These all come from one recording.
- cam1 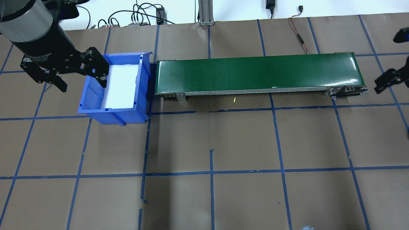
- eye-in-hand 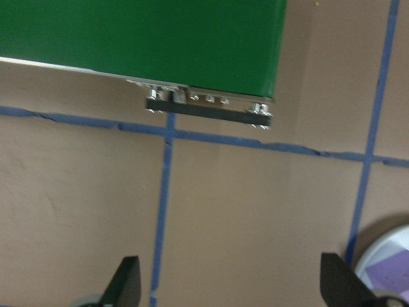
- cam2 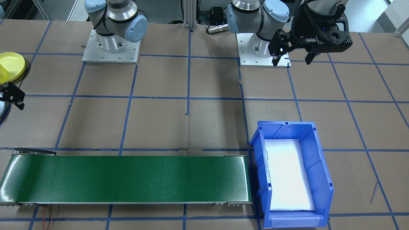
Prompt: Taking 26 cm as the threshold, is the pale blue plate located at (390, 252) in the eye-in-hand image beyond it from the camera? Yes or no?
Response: Yes

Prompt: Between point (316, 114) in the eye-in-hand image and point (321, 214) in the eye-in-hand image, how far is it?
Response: Around 12.5 cm.

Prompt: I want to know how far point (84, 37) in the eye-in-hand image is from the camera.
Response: 26.1 cm or so.

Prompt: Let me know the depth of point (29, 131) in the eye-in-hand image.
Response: The depth is 33.7 cm.

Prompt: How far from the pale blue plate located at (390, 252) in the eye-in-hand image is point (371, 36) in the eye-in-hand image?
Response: Close to 26.9 cm.

